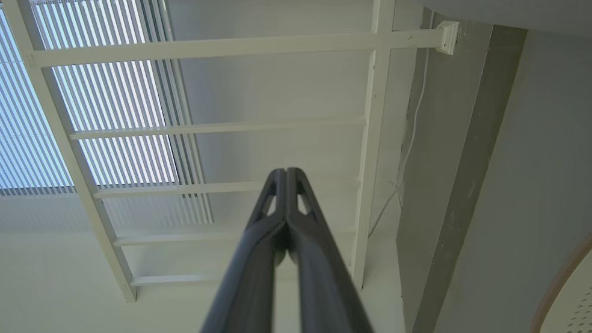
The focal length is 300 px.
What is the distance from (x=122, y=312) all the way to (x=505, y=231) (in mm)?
1246

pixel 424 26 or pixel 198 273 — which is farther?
pixel 198 273

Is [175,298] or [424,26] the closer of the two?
[424,26]

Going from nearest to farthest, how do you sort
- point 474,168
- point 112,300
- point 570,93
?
point 570,93 < point 474,168 < point 112,300

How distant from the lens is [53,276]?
3.666 feet

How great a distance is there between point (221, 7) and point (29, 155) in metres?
0.950

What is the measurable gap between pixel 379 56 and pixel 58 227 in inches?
56.38

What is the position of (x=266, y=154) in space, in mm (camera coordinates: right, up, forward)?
(-110, 45, 1083)

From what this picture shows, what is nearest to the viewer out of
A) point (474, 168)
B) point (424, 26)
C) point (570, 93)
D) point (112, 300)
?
point (570, 93)

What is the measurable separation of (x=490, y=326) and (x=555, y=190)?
0.403 m

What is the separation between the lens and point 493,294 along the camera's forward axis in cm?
72.9

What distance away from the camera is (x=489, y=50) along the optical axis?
0.576 m

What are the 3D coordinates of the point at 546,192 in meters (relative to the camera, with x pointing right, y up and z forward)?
(0.465, -0.048, 0.564)

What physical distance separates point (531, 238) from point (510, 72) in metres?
0.336

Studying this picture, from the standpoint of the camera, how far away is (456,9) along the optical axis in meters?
0.308

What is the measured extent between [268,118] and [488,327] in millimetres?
843

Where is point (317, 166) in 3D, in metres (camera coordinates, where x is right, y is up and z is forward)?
(0.081, -0.001, 1.125)

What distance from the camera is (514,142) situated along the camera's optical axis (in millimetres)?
629

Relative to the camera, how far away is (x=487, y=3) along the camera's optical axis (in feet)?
0.818

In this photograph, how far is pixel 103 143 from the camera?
36.60 inches

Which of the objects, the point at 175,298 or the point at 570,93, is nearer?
the point at 570,93

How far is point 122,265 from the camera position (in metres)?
1.036

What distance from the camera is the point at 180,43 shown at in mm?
651
